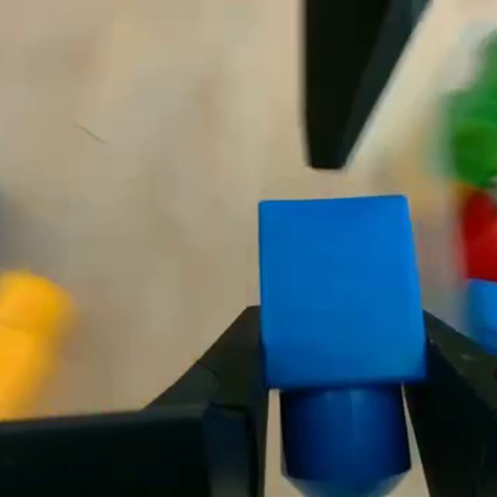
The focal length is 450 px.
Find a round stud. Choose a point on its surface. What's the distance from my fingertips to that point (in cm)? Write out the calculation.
Where the fingertips would meet: pixel (337, 326), depth ≈ 10.9 cm
Round stud: pixel (347, 428), depth ≈ 8.0 cm
Forward = object depth - fingertip depth = 8.0 - 10.9 = -2.9 cm
Right of the fingertips ≈ -0.1 cm
Down from the fingertips ≈ 1.4 cm
Straight-line distance = sqrt(forward^2 + right^2 + down^2) = sqrt((-2.9)^2 + (-0.1)^2 + 1.4^2) = 3.2 cm
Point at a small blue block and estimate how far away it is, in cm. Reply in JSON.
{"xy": [341, 282], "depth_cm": 8.5}
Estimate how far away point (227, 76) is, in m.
0.247
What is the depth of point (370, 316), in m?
0.083
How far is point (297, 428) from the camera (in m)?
0.084
